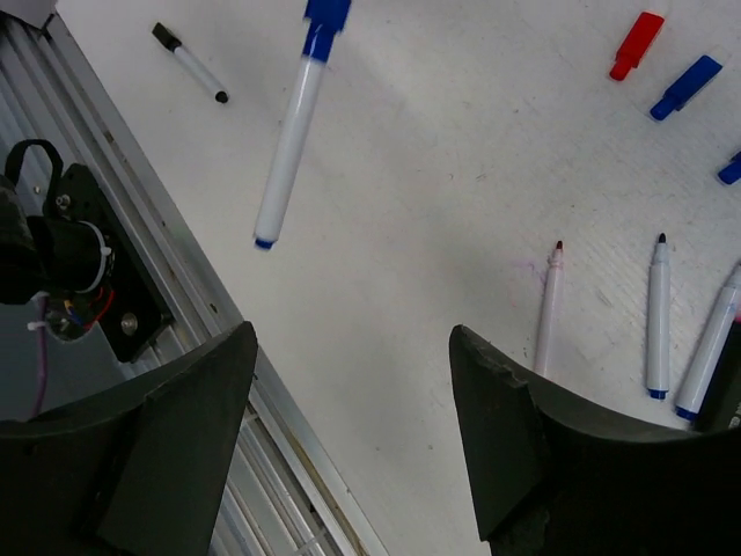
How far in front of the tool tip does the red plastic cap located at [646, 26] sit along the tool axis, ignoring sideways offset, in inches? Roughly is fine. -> 7
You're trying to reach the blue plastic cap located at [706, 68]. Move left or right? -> right
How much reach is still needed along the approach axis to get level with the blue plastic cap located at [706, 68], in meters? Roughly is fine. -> 0.15
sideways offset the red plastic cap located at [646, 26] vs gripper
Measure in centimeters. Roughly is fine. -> right: 15
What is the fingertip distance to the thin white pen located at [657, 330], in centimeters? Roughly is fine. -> 19
